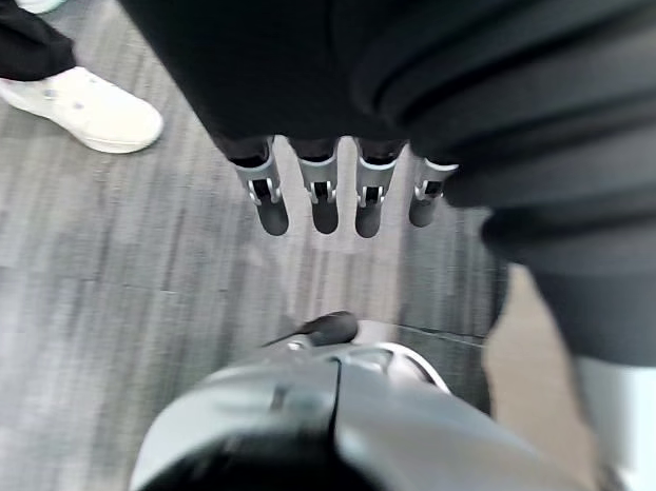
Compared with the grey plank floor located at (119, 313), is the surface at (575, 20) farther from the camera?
no
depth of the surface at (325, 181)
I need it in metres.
about 0.148 metres
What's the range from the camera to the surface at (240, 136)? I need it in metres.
about 0.088 metres
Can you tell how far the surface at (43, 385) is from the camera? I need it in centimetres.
about 48.1 centimetres
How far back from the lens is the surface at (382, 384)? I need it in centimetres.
about 15.1 centimetres
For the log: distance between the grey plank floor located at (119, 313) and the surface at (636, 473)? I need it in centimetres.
about 59.6 centimetres
